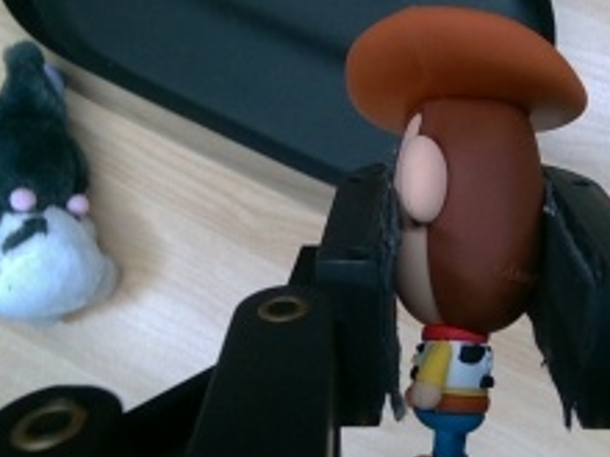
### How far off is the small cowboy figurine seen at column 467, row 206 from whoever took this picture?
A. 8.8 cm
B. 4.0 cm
A

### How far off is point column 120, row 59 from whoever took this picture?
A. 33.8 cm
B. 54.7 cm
A

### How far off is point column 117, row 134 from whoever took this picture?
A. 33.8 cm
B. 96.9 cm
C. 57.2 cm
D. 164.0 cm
A

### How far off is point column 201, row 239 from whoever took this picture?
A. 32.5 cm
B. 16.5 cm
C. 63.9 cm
A

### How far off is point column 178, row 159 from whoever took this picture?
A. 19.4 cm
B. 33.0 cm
B

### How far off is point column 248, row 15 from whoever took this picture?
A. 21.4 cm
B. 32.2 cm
B

